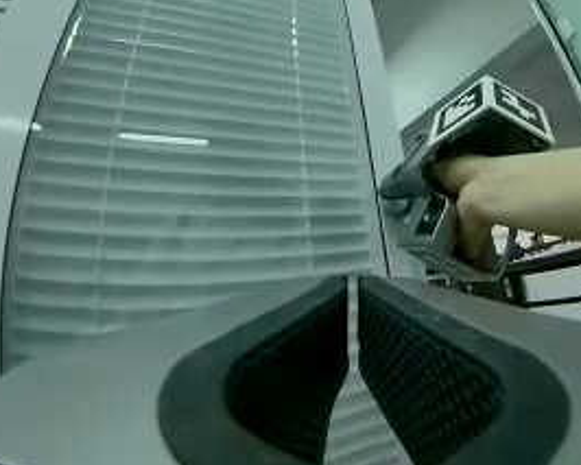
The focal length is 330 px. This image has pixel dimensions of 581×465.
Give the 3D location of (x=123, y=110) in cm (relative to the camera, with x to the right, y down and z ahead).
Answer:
(-18.8, -12.2, 33.4)

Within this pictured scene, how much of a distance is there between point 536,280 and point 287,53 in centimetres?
207.1

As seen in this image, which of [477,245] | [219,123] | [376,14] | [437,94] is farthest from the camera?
[376,14]

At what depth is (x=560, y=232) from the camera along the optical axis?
0.167m

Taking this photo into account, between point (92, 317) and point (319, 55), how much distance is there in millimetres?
418

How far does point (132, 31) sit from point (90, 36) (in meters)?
0.051

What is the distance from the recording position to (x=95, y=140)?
0.321 metres

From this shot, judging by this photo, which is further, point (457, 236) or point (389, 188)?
point (389, 188)

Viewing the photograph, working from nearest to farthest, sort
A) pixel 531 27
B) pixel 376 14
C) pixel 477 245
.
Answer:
pixel 477 245 → pixel 531 27 → pixel 376 14

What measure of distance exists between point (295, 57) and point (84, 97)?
272 mm

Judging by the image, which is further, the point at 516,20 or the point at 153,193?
the point at 516,20

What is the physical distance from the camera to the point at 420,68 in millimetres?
2179

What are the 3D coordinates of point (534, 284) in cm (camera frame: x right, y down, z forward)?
(143.8, 41.2, 175.0)

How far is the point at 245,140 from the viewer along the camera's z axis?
37.8 cm

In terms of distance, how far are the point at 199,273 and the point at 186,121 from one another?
6.55 inches

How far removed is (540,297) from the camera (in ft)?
5.609

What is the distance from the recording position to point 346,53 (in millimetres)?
432

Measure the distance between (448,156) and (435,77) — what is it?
2.251 m

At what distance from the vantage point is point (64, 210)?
12.00 inches

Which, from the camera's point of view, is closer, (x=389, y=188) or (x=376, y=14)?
(x=389, y=188)

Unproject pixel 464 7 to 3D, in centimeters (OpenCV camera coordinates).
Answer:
(115.4, -145.5, 163.9)

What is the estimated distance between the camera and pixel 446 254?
0.793 ft

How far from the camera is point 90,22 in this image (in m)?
0.324
